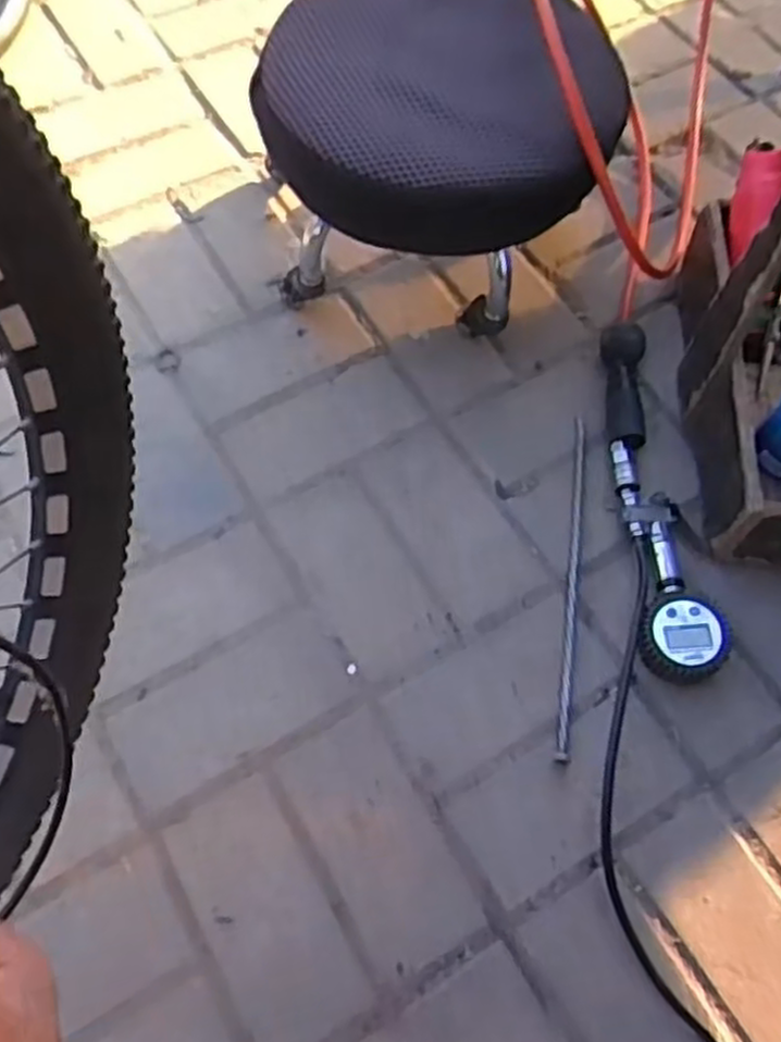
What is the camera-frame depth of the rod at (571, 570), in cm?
74.7
